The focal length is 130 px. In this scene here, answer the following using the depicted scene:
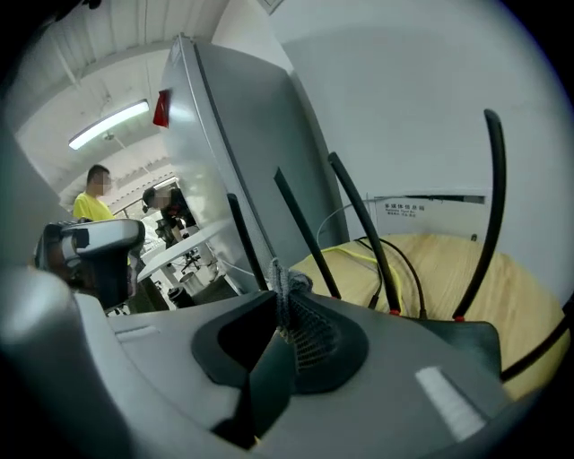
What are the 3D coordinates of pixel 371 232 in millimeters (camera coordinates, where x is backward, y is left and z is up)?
(-111, -77, -6)

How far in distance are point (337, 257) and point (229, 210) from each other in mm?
282

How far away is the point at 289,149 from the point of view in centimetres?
45.2

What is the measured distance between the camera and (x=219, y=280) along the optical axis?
783 mm

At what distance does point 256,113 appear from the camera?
34.1cm

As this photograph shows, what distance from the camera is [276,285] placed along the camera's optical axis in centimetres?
10.3

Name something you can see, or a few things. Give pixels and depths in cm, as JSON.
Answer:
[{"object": "small grey cloth", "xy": [287, 286], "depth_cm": 10.3}]

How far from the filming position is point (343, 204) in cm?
43.4

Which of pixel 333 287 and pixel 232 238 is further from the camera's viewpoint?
pixel 232 238

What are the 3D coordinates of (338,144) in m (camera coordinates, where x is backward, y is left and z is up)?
(-0.343, -0.148, 0.236)

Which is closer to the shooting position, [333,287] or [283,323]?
[283,323]

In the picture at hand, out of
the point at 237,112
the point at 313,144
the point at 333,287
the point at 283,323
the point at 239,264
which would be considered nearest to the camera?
the point at 283,323

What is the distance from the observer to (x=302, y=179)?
0.506 meters

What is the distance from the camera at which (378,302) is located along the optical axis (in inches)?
6.53

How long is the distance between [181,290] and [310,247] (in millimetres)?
625

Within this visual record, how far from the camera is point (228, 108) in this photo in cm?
26.5

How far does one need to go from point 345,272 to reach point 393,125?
346 millimetres

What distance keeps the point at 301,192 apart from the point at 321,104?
30.0cm
